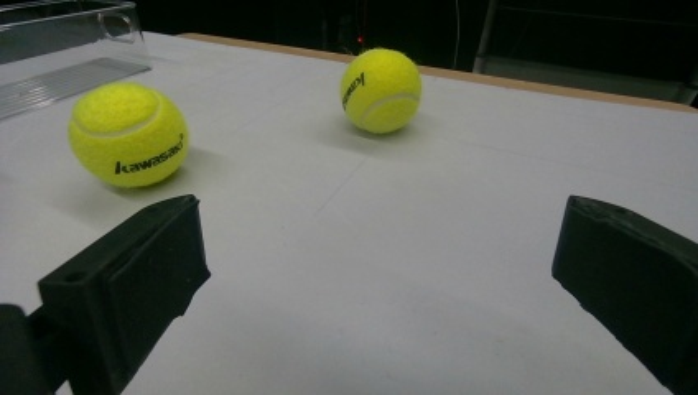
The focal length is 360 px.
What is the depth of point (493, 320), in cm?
15.9
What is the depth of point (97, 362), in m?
0.056
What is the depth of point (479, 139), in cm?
29.8
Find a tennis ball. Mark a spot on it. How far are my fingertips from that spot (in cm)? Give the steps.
Where the fingertips would meet: pixel (376, 224), depth ≈ 11.2 cm
Tennis ball: pixel (127, 127), depth ≈ 20.3 cm
Ahead = object depth - fingertip depth = 20.3 - 11.2 = 9.1 cm
Right of the fingertips ≈ -13.5 cm
Down from the fingertips ≈ -4.9 cm
Total distance = sqrt(ahead^2 + right^2 + down^2) = sqrt(9.1^2 + (-13.5)^2 + (-4.9)^2) = 17.0 cm
